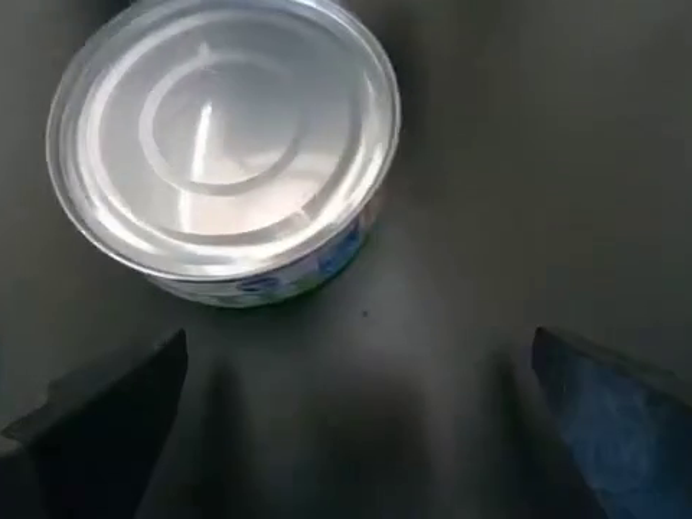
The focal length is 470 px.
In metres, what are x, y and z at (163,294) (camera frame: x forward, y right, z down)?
(0.128, -0.051, 0.010)

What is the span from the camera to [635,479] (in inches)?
3.14

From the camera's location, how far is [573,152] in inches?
5.65

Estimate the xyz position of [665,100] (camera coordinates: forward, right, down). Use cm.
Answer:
(15.0, 9.9, -4.9)

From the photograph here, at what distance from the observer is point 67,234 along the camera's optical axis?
5.32 inches

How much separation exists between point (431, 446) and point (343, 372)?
2.8 cm

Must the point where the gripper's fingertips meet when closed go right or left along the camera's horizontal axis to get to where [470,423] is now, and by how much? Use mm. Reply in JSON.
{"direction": "right", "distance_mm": 27}

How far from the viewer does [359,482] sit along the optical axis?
4.45 inches

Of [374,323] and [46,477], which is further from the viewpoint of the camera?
[374,323]

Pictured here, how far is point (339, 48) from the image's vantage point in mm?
107

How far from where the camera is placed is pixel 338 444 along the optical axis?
0.380ft

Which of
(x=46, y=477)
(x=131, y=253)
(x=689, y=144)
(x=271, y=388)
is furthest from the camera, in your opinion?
(x=689, y=144)

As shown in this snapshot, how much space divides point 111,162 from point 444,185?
3.55 inches

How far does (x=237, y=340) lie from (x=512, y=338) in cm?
7.3

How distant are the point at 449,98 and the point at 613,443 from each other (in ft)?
0.35

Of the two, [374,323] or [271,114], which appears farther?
[374,323]

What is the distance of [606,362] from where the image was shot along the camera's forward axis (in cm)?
8.7

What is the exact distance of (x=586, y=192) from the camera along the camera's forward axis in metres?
0.14

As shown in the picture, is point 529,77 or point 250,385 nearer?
point 250,385

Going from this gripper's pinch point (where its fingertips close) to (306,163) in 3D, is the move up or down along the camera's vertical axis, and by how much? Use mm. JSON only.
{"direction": "up", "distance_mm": 41}

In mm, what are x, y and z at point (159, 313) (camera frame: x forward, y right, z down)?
(127, -52, 15)

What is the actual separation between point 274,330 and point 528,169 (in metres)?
0.09

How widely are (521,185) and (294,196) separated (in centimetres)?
7.5

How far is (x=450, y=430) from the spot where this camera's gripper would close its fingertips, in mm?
32

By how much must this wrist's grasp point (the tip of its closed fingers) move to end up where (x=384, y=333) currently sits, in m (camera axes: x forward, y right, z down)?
(0.015, 0.006, 0.000)

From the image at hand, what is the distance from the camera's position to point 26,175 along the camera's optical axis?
0.14 meters

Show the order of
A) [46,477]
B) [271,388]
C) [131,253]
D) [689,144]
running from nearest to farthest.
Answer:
[46,477] < [131,253] < [271,388] < [689,144]
